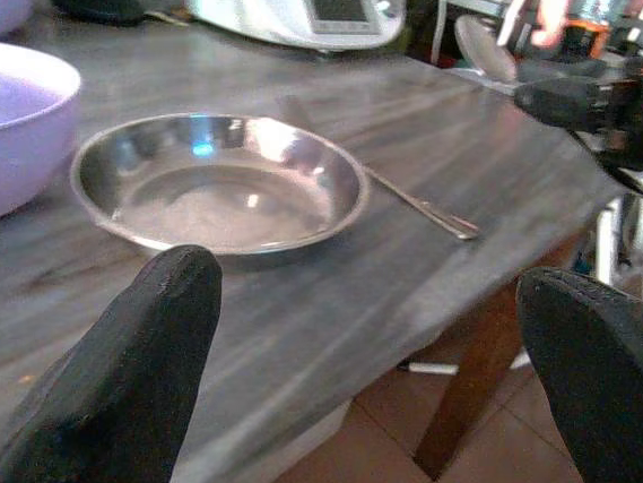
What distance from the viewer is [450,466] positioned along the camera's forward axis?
889 millimetres

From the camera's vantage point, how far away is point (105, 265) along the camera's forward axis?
0.22 metres

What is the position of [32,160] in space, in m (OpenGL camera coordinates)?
(-0.126, 0.035, -0.202)

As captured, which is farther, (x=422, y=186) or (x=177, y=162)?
(x=422, y=186)

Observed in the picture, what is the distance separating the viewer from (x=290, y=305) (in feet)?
0.71

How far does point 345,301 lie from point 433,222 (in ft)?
0.34

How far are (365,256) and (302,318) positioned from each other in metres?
0.06

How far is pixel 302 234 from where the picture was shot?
0.853 ft

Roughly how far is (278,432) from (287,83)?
407 millimetres

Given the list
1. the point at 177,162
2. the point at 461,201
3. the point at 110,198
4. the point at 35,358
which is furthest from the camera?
the point at 461,201

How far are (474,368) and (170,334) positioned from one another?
0.69 meters

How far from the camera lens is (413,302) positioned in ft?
0.76

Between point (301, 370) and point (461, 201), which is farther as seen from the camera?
point (461, 201)

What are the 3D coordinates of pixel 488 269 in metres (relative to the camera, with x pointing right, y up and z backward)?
(0.098, -0.017, -0.264)

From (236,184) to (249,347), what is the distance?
0.416 feet

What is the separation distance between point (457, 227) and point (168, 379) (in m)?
0.25

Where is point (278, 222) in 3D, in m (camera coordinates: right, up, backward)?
(-0.025, 0.011, -0.267)

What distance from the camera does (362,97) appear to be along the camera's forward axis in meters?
0.49

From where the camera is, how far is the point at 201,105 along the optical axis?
0.40m

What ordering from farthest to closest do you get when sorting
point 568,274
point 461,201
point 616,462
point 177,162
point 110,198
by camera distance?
point 461,201, point 177,162, point 110,198, point 568,274, point 616,462

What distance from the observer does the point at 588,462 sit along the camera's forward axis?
0.07 meters

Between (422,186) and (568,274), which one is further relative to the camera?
(422,186)

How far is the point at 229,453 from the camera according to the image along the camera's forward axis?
0.511ft
